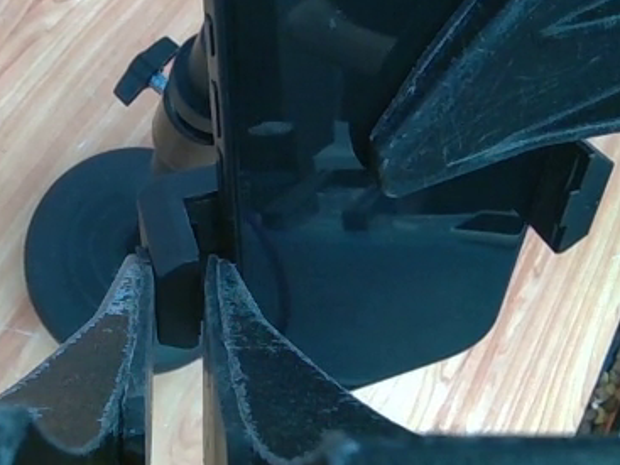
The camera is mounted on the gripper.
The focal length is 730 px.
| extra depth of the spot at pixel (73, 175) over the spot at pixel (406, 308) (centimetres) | 17.1 |
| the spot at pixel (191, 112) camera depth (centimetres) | 18.2 |
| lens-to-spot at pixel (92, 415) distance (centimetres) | 7.4 |
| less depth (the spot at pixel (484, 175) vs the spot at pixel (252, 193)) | spot at pixel (252, 193) |
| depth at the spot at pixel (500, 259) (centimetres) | 18.2 |
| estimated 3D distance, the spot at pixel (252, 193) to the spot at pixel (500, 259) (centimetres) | 7.3 |
